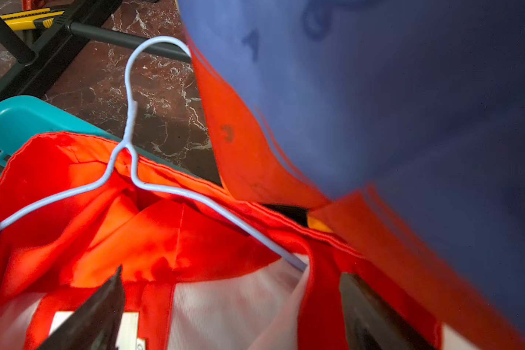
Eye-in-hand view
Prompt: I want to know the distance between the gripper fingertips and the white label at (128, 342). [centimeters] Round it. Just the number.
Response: 7

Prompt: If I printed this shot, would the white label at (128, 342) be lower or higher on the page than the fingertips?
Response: lower

